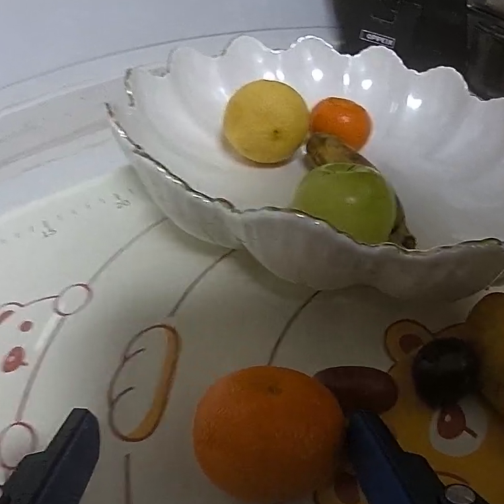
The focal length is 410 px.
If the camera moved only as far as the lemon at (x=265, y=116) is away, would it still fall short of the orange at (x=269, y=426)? no
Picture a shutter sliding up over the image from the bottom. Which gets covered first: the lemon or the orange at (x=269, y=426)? the orange
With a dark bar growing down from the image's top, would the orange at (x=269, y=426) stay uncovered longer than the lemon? yes
